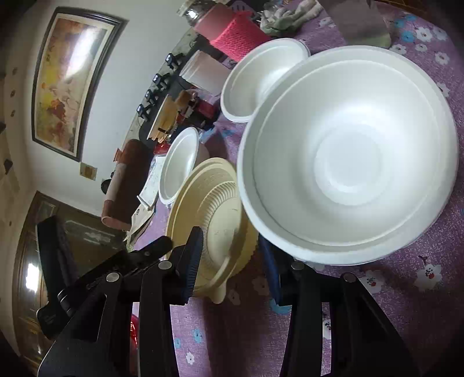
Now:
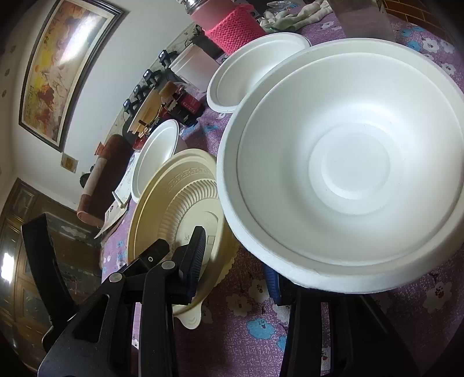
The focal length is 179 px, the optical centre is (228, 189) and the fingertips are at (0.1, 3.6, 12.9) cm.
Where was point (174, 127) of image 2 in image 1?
[194, 134]
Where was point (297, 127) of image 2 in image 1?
[302, 131]
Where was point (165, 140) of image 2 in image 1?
[187, 146]
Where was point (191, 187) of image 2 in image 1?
[218, 189]
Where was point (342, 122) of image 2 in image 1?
[341, 124]
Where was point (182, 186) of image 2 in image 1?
[210, 188]
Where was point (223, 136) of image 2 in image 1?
[240, 146]
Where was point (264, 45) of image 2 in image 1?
[267, 52]
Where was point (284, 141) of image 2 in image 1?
[293, 147]
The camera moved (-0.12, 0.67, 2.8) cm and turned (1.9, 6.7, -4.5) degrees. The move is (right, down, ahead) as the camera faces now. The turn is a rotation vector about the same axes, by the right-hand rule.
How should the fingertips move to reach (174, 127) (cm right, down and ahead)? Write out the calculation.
Same point in image 1: (194, 134)
Lens distortion: too large to triangulate
Estimated depth ≈ 23.7 cm
Right of the camera ≈ -7.7 cm
Down from the camera ≈ -8.8 cm
From the fingertips = (right, down, depth) - fingertips = (-7.7, -8.8, 23.7) - (0.1, 3.6, 12.9) = (-7.8, -12.4, 10.8) cm
Is that point where the fingertips would close? no
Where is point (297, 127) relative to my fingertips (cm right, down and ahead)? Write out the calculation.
Same point in image 1: (302, 131)
Lens distortion: large, but it has little effect on this depth
With the camera's turn undone = (302, 131) rotated by (-1.9, -6.7, 4.5) degrees = (282, 145)
Disparity in y = 145 - 127 = 18 px
Pixels from centre = 145 - 189 = -44 px
Depth = (focal length × move down - pixels from centre × move ahead) / disparity = (179 × 0.67 - (-44) × 2.8) / 18 = (119.93 - (-123.2)) / 18 = 243.13 / 18 = 13.5 cm
Right of the camera ≈ 5.7 cm
Down from the camera ≈ -5.2 cm
From the fingertips = (right, down, depth) - fingertips = (5.7, -5.2, 13.5) - (0.1, 3.6, 12.9) = (5.6, -8.8, 0.6) cm
Is that point where the fingertips would close? no
